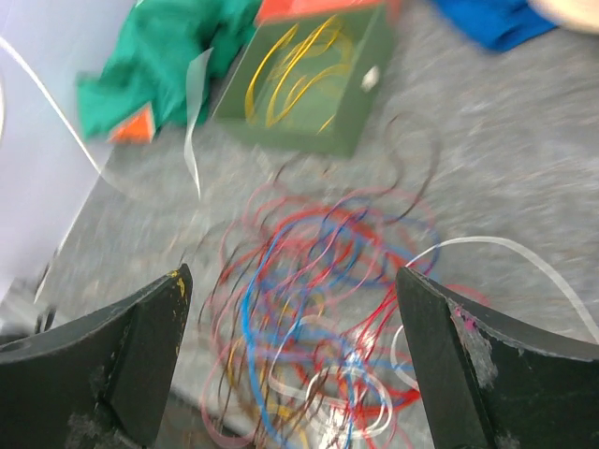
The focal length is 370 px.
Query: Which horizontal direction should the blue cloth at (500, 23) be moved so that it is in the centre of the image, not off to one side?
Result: left
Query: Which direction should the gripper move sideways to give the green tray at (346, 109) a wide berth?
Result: left
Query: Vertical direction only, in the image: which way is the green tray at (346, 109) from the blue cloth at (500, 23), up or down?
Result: down
